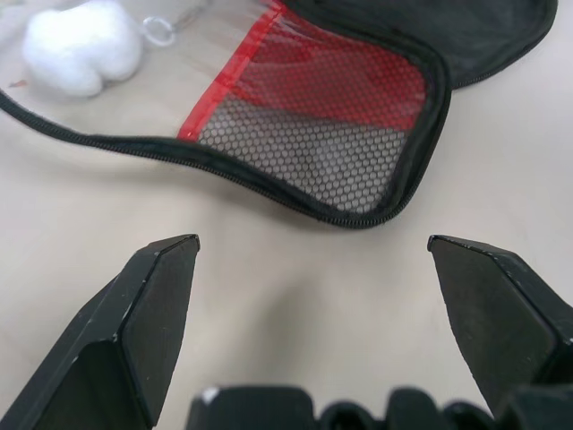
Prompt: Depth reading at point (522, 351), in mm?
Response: 65 mm

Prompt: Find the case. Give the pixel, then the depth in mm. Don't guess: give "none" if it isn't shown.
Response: (359, 151), 164 mm

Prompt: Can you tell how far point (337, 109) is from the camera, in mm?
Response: 177 mm

